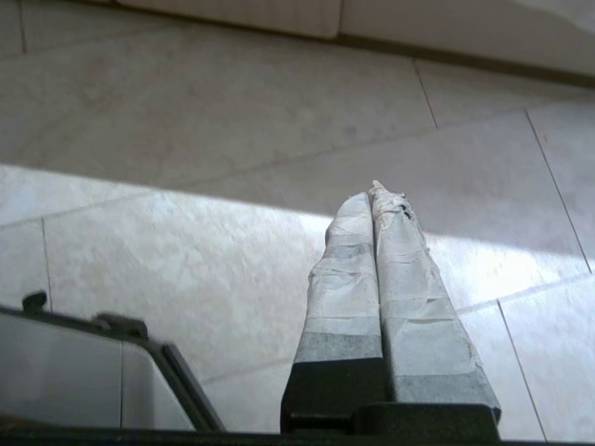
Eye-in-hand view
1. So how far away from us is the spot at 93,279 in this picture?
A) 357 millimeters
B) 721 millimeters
B
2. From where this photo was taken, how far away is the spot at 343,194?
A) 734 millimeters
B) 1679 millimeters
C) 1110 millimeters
A
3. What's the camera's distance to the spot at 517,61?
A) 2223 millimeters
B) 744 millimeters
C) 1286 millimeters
B
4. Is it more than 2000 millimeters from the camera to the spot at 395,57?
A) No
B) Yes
A
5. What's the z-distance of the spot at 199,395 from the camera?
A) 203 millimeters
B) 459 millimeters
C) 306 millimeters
B
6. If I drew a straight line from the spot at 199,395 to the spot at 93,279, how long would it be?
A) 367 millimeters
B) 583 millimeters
A
